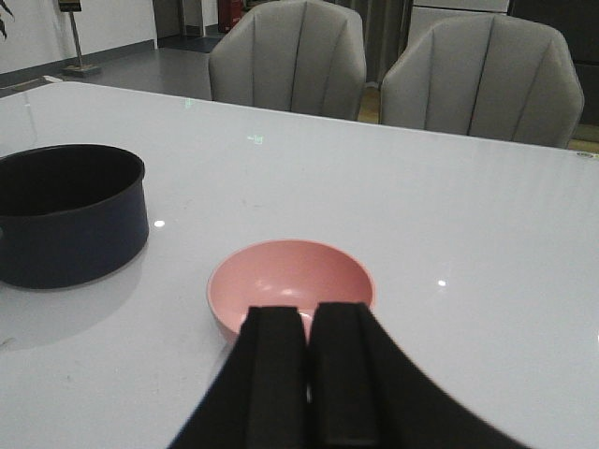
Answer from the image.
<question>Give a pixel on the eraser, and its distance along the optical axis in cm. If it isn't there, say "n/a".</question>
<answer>n/a</answer>
<question>Let me know the depth of the pink bowl at <291, 285>. Tell me briefly. If it isn't there, say "n/a".</question>
<answer>42.2 centimeters or so.</answer>
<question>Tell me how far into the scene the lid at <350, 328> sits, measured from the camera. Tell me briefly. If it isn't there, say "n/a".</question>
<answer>n/a</answer>
